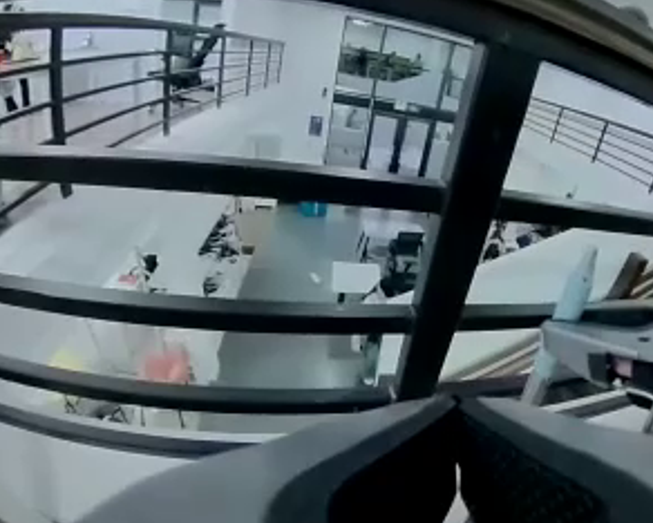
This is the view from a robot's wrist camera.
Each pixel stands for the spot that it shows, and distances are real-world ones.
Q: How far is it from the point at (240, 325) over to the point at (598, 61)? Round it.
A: 50 centimeters
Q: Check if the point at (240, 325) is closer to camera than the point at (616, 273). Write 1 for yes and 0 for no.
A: 1
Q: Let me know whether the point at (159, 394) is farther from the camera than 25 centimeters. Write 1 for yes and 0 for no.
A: 1
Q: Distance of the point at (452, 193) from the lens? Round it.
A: 32 centimeters
